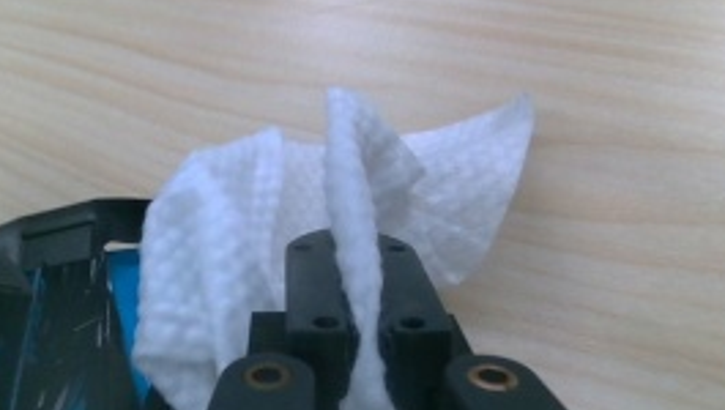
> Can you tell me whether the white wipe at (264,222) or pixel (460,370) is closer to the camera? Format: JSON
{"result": "pixel (460,370)"}
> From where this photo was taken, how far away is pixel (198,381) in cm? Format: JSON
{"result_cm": 8.5}
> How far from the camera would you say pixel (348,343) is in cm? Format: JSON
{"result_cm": 7.1}
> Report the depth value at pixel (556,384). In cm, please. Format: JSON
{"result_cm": 12.0}
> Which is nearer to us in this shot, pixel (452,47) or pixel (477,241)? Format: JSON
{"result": "pixel (477,241)"}
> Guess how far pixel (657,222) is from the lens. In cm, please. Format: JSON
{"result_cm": 13.9}
